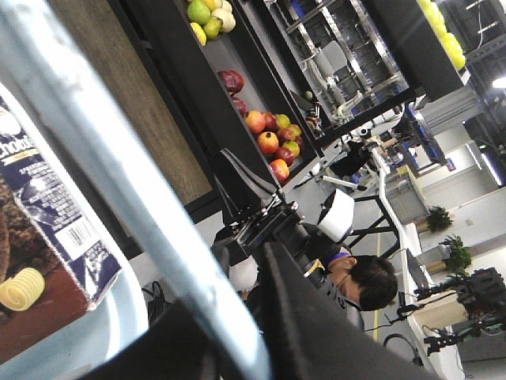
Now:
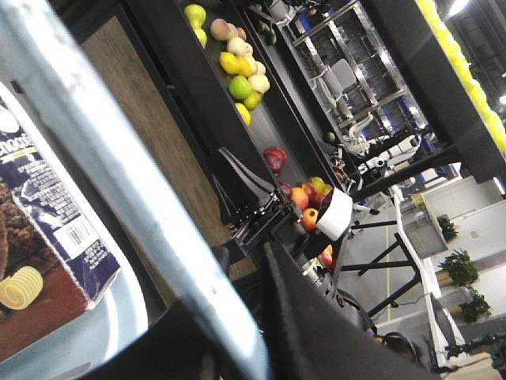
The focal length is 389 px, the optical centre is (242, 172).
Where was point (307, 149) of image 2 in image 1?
[274, 89]
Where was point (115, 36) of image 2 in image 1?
out of view
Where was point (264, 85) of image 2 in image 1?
[228, 20]
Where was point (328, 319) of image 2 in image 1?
on the gripper
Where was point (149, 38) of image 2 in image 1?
out of view
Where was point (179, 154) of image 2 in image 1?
[134, 75]
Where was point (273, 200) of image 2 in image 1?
moved
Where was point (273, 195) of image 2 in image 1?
moved
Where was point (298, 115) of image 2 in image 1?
[267, 58]
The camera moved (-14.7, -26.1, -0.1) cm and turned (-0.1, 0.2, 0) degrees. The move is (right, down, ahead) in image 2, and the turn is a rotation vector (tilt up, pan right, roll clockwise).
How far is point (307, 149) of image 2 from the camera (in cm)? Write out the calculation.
In image 1: (274, 89)
Lens distortion: small
With the camera's turn undone = (274, 89) rotated by (0.1, -0.2, 0) degrees = (273, 88)
Disparity in y = 88 - 149 = -61 px
Pixels from centre = 88 - 172 = -84 px
Depth = (focal length * move down - pixels from centre * move ahead) / disparity = (389 * (-26.1) - (-84) * (-0.1)) / (-61) = (-10152.9 - 8.4) / (-61) = -10161.3 / (-61) = 166.6 cm
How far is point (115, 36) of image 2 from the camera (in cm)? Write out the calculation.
In image 1: out of view, so can't triangulate
Depth ~ 127.3 cm
